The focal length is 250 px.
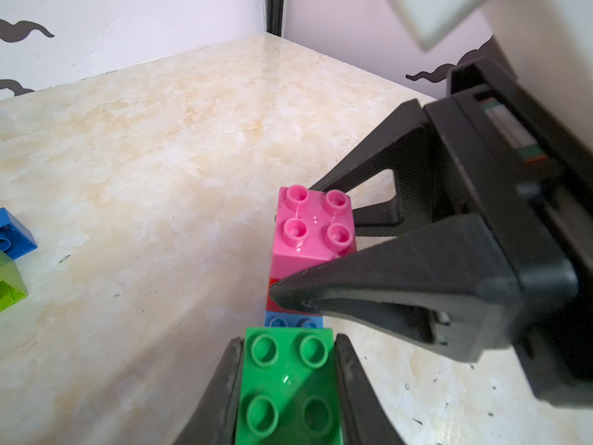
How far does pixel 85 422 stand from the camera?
0.459 ft

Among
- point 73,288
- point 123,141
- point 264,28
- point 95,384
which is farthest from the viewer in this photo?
point 264,28

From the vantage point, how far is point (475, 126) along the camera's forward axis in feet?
0.270

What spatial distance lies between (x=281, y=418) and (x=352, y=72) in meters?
0.566

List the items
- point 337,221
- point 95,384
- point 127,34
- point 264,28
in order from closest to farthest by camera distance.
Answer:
1. point 337,221
2. point 95,384
3. point 127,34
4. point 264,28

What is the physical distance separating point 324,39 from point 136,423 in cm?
73.5

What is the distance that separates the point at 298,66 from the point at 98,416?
545 mm

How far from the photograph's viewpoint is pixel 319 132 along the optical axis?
14.04 inches

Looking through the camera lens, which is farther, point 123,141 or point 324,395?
point 123,141

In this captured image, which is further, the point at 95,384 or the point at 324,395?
the point at 95,384

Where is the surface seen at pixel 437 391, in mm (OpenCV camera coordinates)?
(96, 108, 181)

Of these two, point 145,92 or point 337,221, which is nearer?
point 337,221

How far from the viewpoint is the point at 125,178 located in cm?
25.1

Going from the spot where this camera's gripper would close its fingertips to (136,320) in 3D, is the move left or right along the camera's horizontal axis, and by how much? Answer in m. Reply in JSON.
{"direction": "left", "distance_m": 0.110}

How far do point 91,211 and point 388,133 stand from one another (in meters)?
0.258

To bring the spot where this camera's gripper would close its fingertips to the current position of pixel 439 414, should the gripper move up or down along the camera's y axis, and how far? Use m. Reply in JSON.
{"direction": "down", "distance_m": 0.071}

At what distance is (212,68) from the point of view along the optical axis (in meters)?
0.437

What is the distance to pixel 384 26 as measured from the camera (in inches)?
20.88

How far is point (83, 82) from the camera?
1.161 ft

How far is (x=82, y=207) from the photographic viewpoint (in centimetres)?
22.3

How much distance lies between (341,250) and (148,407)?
15.2 cm

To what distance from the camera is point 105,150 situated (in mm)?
272

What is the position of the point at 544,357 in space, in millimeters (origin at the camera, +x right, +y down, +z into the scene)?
(64, 32, 69)

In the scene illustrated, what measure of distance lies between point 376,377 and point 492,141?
160mm

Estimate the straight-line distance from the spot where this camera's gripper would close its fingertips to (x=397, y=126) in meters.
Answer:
0.094

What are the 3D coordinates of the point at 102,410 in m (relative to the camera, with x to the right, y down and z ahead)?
(-0.115, 0.103, 0.144)

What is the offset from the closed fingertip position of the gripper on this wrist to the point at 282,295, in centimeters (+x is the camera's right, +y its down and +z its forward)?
(-0.1, -1.9, 0.6)
